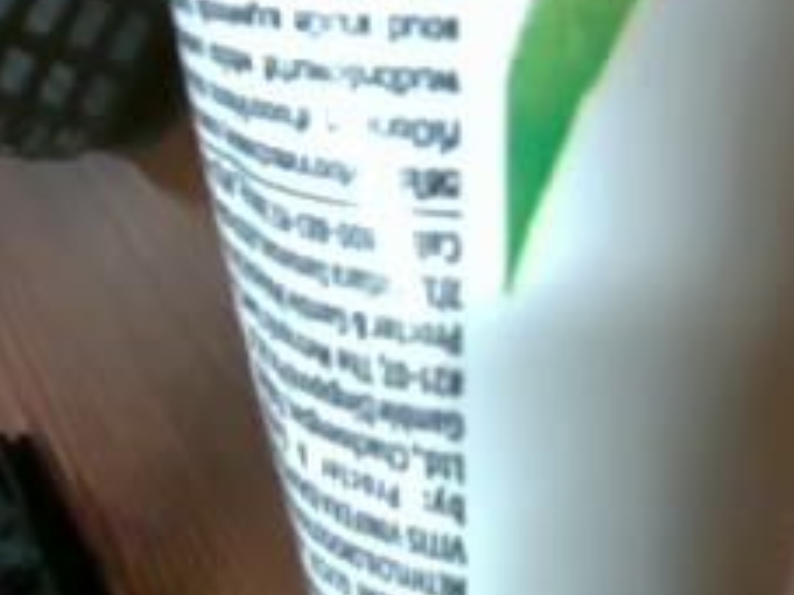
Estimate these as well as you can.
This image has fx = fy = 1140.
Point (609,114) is 12.5 inches above the table.
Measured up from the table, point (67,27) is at 3.3 inches.
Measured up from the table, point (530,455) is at 12.3 inches.
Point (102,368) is 0.0 inches above the table.
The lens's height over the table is 14.2 inches.
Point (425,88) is 12.7 inches above the table.
